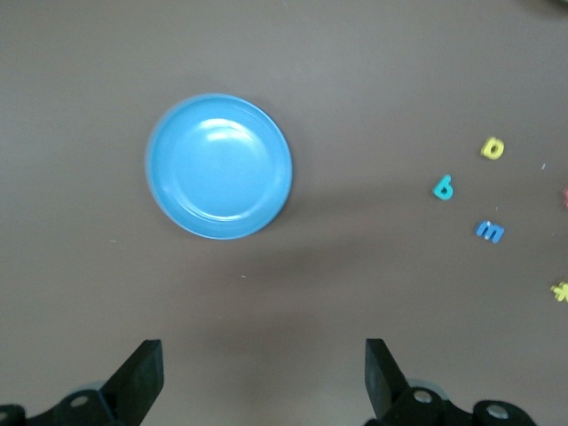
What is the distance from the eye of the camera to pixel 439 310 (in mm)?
540

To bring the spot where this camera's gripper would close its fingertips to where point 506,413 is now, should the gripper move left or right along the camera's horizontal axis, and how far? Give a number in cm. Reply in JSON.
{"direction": "right", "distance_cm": 7.0}

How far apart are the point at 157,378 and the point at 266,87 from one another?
1.332 ft

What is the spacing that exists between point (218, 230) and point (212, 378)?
265 mm

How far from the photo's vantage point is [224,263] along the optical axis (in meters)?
0.527

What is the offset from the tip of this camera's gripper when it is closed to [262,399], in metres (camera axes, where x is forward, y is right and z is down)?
(0.421, -0.032, 0.251)

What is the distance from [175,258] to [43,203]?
212 mm

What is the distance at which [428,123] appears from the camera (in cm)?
47.5

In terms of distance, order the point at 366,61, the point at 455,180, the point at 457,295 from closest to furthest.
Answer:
the point at 366,61, the point at 455,180, the point at 457,295

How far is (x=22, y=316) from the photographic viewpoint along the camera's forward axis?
555 millimetres

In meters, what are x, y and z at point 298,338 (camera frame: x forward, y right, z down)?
(0.556, 0.019, 0.197)

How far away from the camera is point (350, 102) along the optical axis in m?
0.470

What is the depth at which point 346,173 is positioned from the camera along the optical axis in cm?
49.3

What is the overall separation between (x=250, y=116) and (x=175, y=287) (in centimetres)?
28.6

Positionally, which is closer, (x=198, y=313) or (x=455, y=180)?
(x=455, y=180)

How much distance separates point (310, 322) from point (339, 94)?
347 mm

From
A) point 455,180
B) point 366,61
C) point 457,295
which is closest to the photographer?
point 366,61

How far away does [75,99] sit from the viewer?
18.68 inches

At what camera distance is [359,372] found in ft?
1.865

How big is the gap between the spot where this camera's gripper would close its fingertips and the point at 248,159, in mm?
353

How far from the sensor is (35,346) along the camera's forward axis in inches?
22.36

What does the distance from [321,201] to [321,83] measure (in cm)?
16.2

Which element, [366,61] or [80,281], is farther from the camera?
[80,281]

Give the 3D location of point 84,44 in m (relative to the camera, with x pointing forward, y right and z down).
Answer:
(0.458, -0.271, -0.231)

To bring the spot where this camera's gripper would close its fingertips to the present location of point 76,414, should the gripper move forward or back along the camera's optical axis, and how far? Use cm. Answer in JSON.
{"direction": "back", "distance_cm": 6.7}

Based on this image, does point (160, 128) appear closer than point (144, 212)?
Yes

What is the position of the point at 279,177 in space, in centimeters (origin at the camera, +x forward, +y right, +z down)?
(48.4, -1.1, -5.6)
